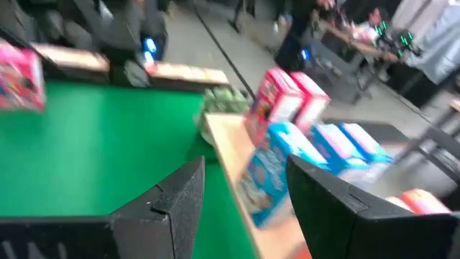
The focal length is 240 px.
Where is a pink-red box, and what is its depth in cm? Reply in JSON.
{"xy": [21, 73], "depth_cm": 45.8}
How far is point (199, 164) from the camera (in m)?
0.09
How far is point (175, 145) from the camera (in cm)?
57.7
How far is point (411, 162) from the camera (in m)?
2.73
